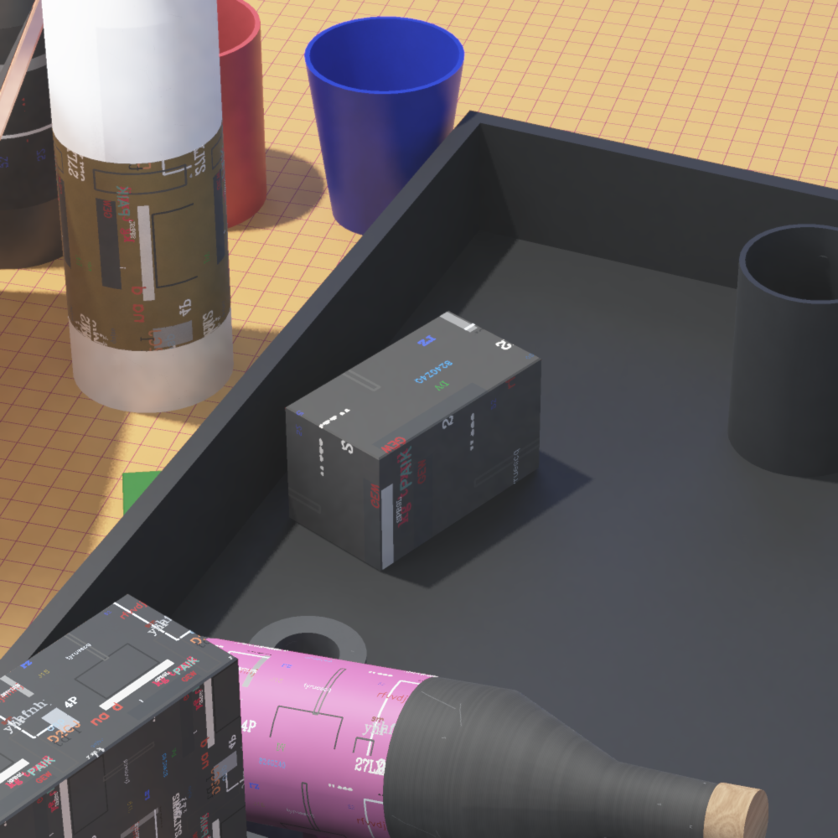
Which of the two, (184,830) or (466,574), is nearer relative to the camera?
(184,830)

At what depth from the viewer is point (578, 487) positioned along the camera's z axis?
158.3cm

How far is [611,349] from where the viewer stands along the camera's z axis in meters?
1.686

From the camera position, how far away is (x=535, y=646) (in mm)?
1479

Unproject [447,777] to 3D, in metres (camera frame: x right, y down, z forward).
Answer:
(0.012, 0.148, 1.265)

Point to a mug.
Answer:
(787, 352)

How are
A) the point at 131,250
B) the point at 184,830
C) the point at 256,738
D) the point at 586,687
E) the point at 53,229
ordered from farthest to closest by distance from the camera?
1. the point at 53,229
2. the point at 131,250
3. the point at 586,687
4. the point at 256,738
5. the point at 184,830

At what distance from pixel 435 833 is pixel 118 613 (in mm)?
184

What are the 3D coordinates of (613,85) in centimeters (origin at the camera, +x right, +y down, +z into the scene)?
(12.3, -21.0, 193.2)

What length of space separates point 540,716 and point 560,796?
0.039 meters

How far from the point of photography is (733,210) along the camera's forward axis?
5.601 ft

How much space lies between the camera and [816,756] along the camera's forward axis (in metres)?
1.414

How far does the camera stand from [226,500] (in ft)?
5.018

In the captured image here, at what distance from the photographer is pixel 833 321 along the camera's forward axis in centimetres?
153.4

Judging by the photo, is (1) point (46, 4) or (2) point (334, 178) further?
(2) point (334, 178)

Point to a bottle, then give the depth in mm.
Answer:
(447, 762), 1266 mm

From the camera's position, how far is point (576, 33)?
6.526 ft

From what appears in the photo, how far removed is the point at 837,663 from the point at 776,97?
21.77 inches

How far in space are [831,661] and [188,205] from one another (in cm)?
40.5
